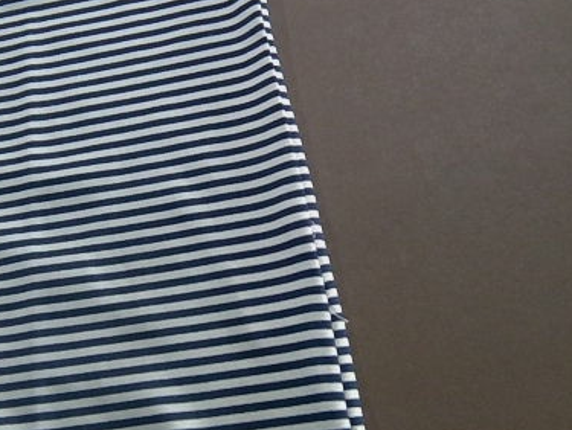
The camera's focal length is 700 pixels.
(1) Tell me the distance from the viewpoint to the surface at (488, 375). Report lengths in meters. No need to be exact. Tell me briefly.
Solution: Roughly 0.25m from the viewpoint.
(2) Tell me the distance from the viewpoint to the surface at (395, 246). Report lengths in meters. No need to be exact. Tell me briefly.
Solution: Roughly 0.27m from the viewpoint.
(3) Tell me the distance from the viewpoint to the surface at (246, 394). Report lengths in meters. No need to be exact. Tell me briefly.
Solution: Roughly 0.25m from the viewpoint.
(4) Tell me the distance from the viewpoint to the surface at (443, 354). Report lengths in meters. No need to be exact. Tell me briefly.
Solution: Roughly 0.25m from the viewpoint.
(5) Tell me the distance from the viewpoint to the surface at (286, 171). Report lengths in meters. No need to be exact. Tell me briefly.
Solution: Roughly 0.28m from the viewpoint.
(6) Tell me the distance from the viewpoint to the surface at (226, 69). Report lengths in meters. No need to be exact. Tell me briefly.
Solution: Roughly 0.30m from the viewpoint.
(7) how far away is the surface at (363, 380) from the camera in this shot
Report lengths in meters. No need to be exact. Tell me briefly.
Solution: Depth: 0.25m.
